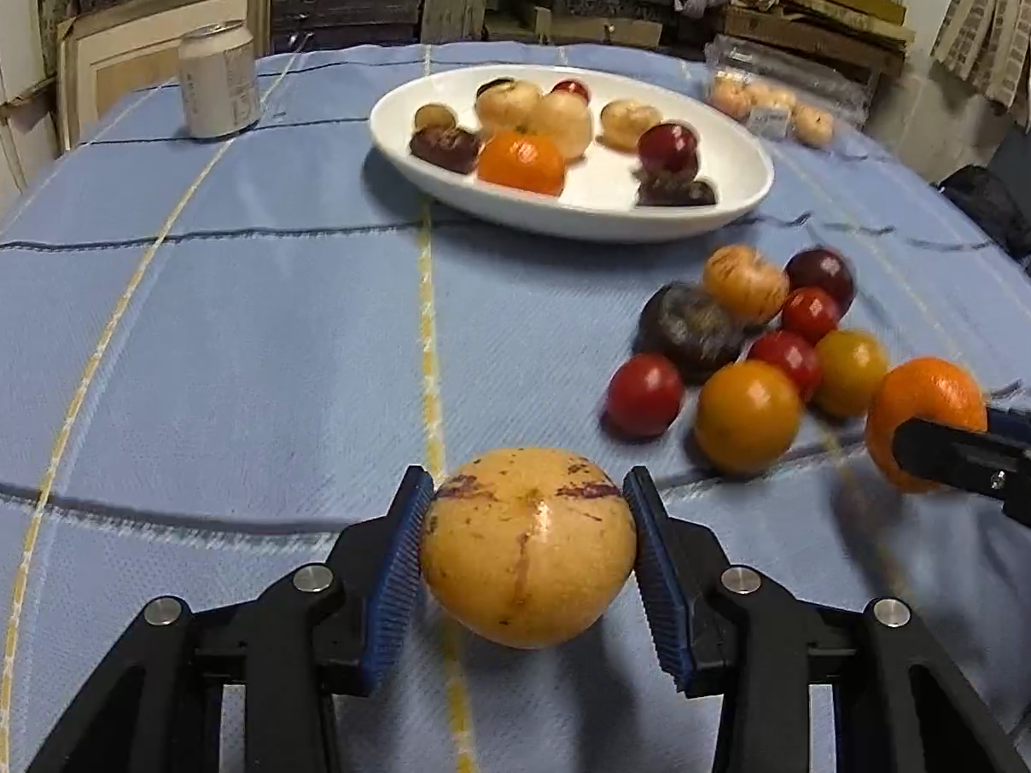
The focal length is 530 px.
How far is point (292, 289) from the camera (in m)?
0.223
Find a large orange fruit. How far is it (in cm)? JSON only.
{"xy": [747, 421], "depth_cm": 16.0}
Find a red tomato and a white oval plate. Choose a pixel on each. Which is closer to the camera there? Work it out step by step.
Red tomato: at (647, 386), depth: about 17.4 cm
White oval plate: at (728, 156), depth: about 33.7 cm
Depths: 17.4 < 33.7
Closer to the camera: red tomato
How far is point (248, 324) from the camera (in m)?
0.204
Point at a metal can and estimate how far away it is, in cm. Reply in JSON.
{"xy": [220, 94], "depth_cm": 31.8}
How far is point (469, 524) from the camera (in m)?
0.092
